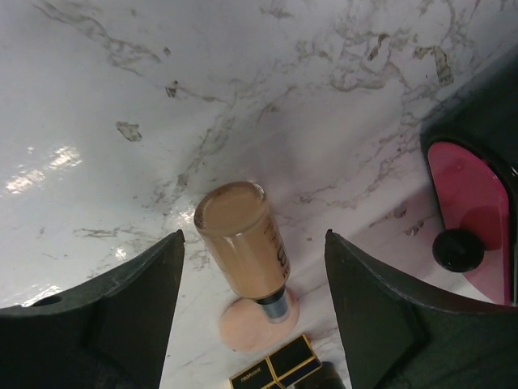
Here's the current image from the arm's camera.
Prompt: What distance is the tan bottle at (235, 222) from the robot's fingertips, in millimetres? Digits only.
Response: 14

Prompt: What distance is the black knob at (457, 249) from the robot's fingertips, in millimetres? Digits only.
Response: 146

